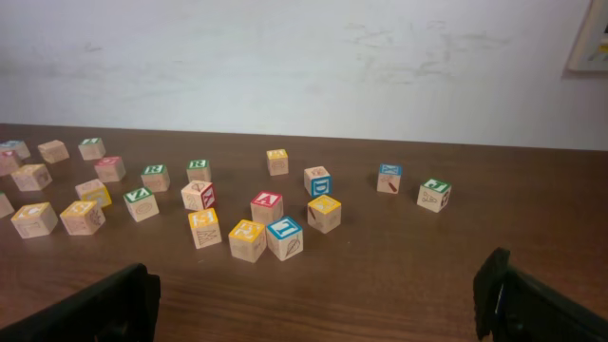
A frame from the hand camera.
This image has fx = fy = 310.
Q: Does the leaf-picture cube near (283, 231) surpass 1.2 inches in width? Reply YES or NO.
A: YES
